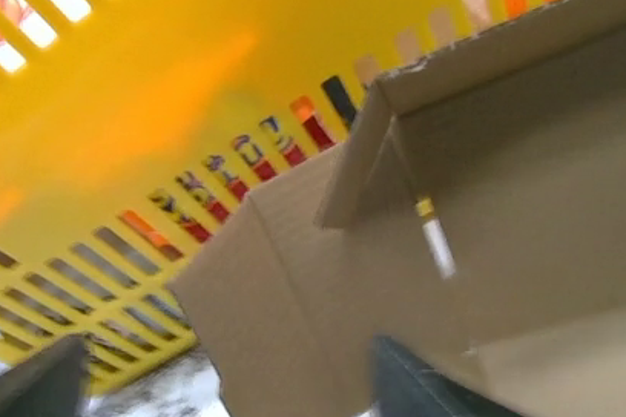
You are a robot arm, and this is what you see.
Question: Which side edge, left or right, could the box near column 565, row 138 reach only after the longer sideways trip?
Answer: Left.

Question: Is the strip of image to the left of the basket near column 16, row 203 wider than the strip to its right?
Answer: No.

